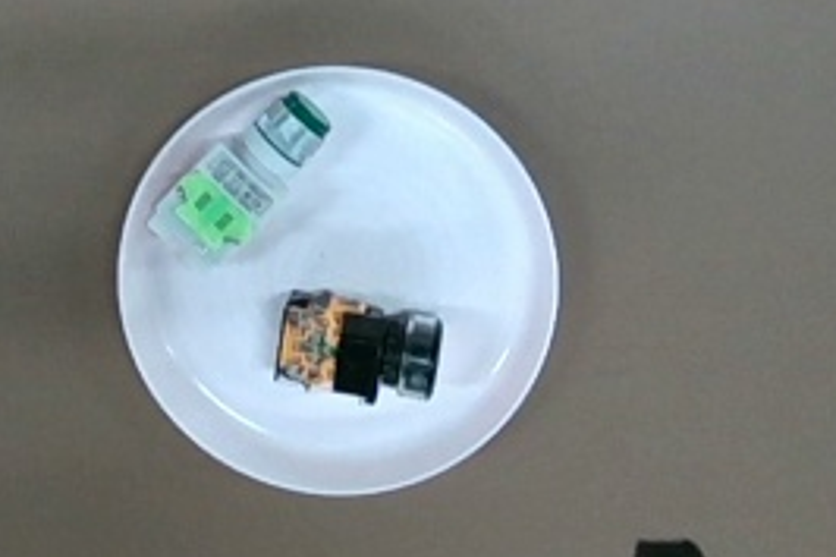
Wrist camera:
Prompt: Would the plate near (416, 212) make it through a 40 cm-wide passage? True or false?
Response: true

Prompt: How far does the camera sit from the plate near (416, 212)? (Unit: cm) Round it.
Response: ~52 cm

